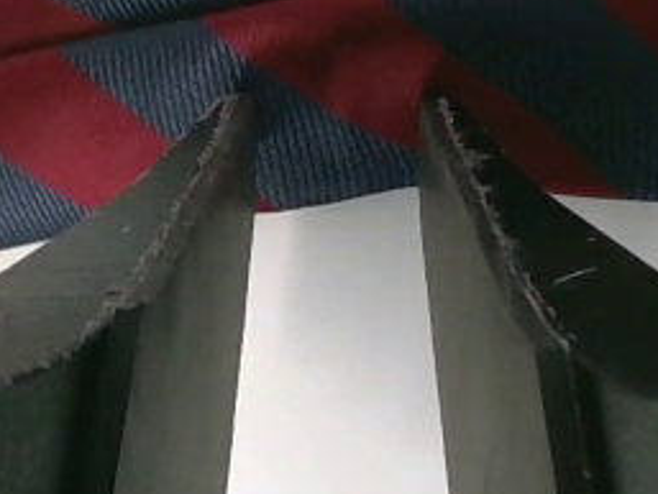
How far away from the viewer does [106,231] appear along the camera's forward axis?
0.336ft

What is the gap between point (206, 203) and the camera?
11.1cm

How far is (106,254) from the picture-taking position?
0.096 meters

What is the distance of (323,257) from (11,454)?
0.116m

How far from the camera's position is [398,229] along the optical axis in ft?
0.558

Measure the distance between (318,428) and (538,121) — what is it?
69 mm

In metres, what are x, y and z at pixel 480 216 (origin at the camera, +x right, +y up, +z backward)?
(0.015, 0.003, -0.106)

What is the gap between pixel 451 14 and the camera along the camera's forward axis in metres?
0.150

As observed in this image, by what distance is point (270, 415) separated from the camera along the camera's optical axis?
18.6 centimetres

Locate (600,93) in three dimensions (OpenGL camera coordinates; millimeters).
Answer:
(39, 22, -145)

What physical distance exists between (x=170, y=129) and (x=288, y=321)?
0.040m

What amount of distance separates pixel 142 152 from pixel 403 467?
7.0cm

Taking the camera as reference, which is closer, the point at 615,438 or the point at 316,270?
the point at 615,438

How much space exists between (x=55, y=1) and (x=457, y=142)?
0.284 ft

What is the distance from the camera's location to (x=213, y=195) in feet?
0.381

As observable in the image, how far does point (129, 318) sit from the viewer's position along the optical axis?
0.081m

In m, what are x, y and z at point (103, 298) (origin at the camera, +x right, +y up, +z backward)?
(-0.019, -0.004, -0.084)

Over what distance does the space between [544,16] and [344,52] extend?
31 mm

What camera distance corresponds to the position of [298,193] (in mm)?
166
